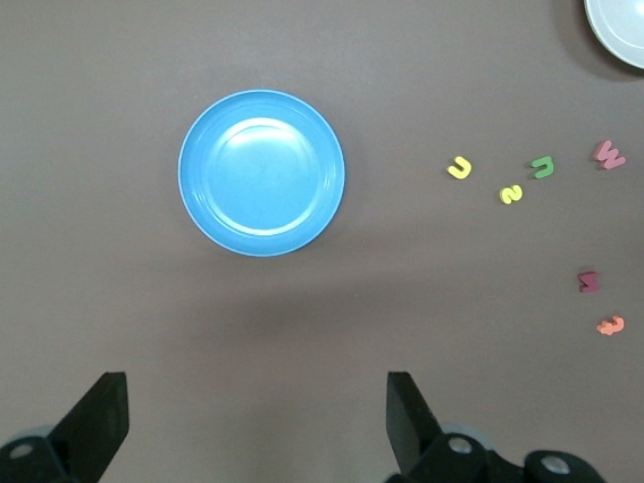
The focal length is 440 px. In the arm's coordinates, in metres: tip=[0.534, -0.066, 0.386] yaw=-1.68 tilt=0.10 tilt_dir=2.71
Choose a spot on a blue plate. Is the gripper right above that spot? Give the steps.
Blue plate: at (261, 158)
Going straight down, the gripper lands at: (287, 208)
Offset right in the image ≈ -0.031 m
Offset up in the image ≈ 0.062 m
Image right, in the arm's axes = (cos(yaw), sin(yaw)) = (cos(-1.68), sin(-1.68)) = (-0.109, -0.994)
Image up, in the arm's axes = (-sin(yaw), cos(yaw)) = (0.994, -0.109)
Move = offset right × image right + offset up × image up = -0.031 × (-0.109, -0.994) + 0.062 × (0.994, -0.109) = (0.065, 0.024) m
New position = tip + move = (0.534, -0.066) + (0.065, 0.024) = (0.599, -0.042) m
Length of the move = √(0.065² + 0.024²) = 0.069 m
Lined up (within 0.02 m)? 0.069 ≥ 0.02, so no
